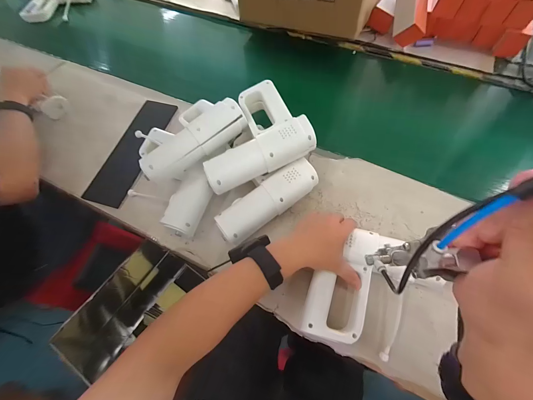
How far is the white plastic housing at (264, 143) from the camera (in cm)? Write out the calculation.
Endpoints: (203, 168), (307, 118)
True size ~ 22.9 cm
Apparent size = sqrt((307 - 203)**2 + (168 - 118)**2) = 115 px
Focal length ~ 250 px
Depth = focal length * true size / apparent size = 250 * 22.9 / 115 = 49.8 cm
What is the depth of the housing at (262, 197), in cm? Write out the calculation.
Endpoints: (221, 234), (314, 168)
True size ~ 21.9 cm
Apparent size = sqrt((314 - 221)**2 + (234 - 168)**2) = 114 px
Depth = focal length * true size / apparent size = 250 * 21.9 / 114 = 48.0 cm
